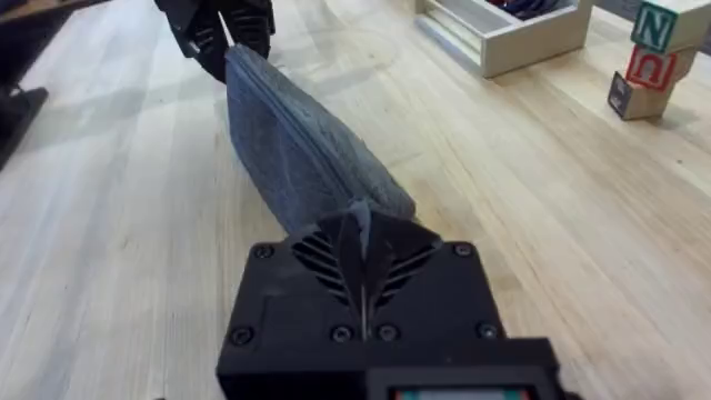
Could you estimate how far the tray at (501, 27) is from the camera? Around 400mm.
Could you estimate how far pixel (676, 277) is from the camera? Around 222mm.
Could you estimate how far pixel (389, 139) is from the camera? Around 358mm.
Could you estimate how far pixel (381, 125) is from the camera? Around 375mm.
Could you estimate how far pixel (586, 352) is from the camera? Around 203mm.
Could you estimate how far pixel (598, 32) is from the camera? Around 421mm.
